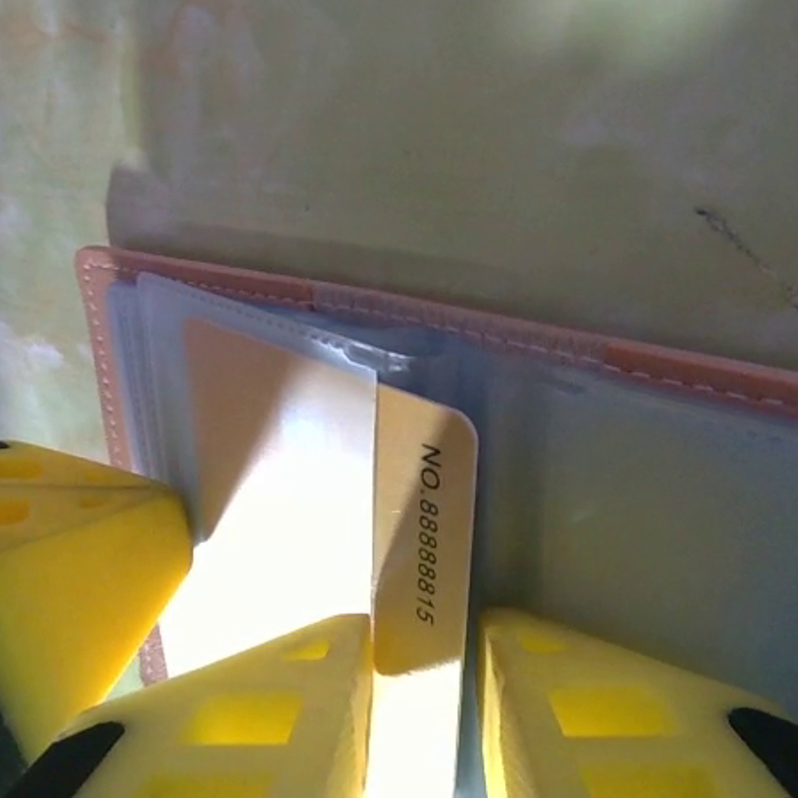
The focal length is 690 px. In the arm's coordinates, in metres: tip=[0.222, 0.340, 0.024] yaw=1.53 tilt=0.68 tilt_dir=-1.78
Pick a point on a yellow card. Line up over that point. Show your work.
Yellow card: pixel (419, 541)
Spot straight below the gripper: (424, 643)
Offset right in the image ≈ 0.000 m
Offset up in the image ≈ 0.017 m
Image right, in the arm's axes = (cos(yaw), sin(yaw)) = (cos(1.53), sin(1.53)) = (0.041, 0.999)
Image up, in the arm's axes = (-sin(yaw), cos(yaw)) = (-0.999, 0.041)
Move = offset right × image right + offset up × image up = 0.000 × (0.041, 0.999) + 0.017 × (-0.999, 0.041) = (-0.017, 0.001) m
New position = tip + move = (0.222, 0.340) + (-0.017, 0.001) = (0.205, 0.341) m
Distance to move = √((-0.017)² + 0.001²) = 0.017 m
Lined up before the move (within 0.02 m)? 0.017 < 0.02, so yes
